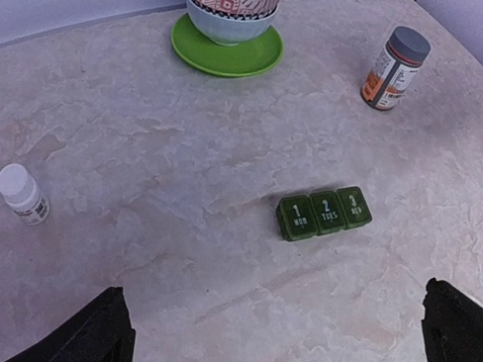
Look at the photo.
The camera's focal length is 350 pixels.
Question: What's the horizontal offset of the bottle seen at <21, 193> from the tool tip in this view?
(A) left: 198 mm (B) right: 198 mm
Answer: A

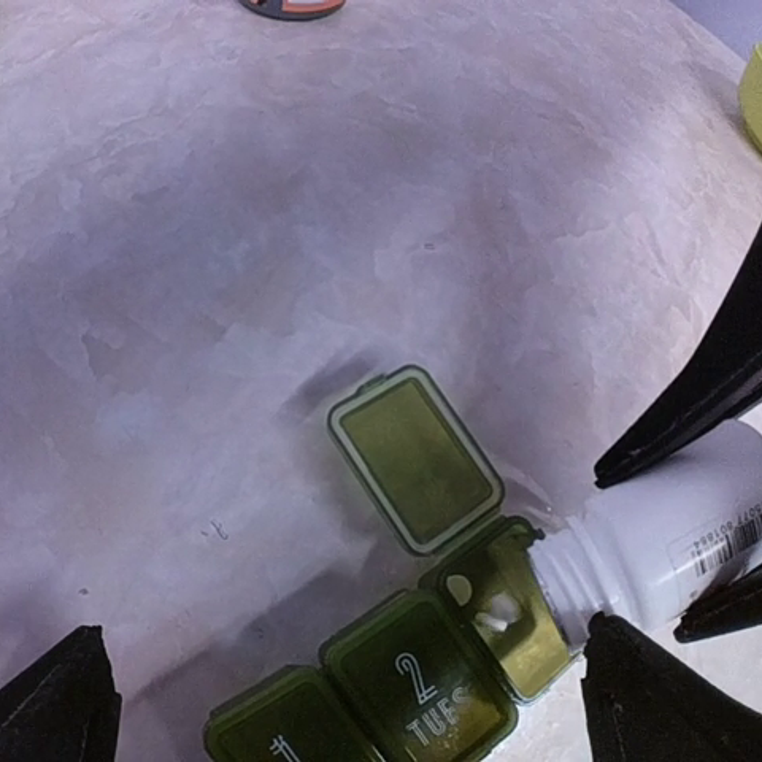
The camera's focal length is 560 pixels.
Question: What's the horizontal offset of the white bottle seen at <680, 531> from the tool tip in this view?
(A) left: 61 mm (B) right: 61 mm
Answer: B

